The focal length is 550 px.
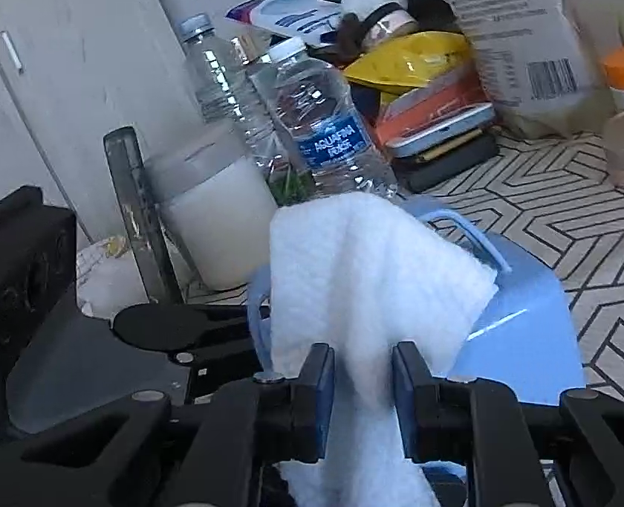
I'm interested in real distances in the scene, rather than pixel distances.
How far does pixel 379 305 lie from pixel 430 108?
372mm

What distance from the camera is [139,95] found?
108.3 cm

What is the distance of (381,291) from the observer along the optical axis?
14.1 centimetres

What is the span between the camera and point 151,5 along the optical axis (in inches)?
42.30

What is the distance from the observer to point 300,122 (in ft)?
1.48

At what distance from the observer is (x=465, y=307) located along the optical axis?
0.478 ft

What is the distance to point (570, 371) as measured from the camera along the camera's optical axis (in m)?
0.17

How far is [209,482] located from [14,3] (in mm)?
1156

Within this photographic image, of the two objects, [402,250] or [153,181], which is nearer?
[402,250]

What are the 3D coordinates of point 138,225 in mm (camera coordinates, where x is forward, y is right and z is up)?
(427, -139, 21)

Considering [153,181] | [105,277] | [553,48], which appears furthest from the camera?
[105,277]

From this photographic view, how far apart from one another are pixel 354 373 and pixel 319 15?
593 mm

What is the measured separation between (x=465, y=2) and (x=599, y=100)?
14.7 cm

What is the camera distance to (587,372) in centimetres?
21.0

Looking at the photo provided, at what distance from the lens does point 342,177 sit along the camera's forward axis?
1.513 ft

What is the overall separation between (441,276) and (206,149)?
31.1 centimetres

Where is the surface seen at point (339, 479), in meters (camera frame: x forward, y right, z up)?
(0.137, 0.006, -0.059)

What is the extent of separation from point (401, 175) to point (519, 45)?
150 millimetres

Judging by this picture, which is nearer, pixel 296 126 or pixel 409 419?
pixel 409 419

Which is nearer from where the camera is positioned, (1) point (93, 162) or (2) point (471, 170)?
(2) point (471, 170)

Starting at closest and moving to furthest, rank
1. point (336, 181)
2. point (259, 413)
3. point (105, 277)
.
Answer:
point (259, 413) < point (336, 181) < point (105, 277)

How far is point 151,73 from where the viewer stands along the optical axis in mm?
1091

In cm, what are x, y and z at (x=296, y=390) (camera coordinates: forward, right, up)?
(10.4, -0.3, -2.6)
